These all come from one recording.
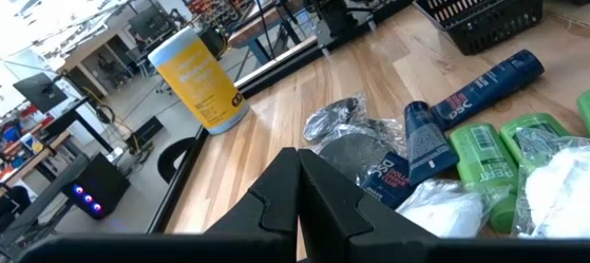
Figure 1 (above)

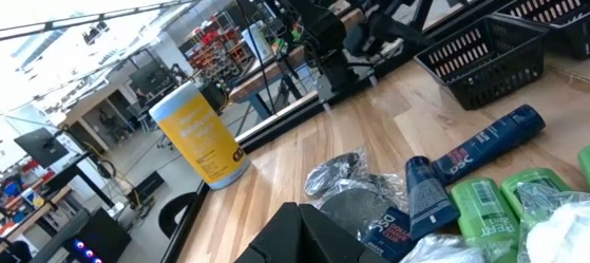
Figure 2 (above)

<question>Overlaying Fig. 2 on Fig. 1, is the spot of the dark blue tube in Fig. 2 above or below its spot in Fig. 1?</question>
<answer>below</answer>
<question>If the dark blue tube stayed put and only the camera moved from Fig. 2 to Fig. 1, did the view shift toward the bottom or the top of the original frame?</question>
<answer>the bottom</answer>
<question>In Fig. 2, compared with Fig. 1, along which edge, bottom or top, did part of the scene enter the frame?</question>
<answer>top</answer>
